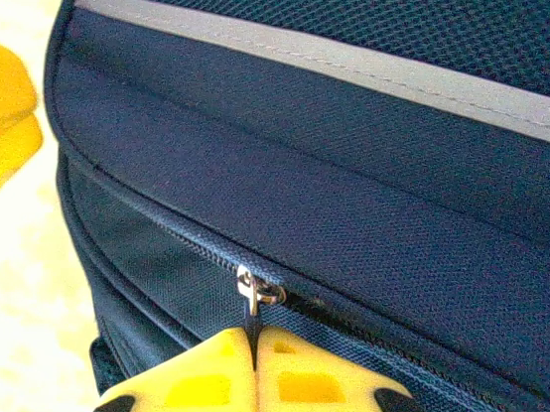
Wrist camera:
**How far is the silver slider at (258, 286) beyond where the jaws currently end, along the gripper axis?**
12 mm

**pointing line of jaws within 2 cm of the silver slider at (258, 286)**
yes

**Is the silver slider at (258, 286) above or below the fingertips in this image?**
above

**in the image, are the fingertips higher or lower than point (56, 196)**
lower

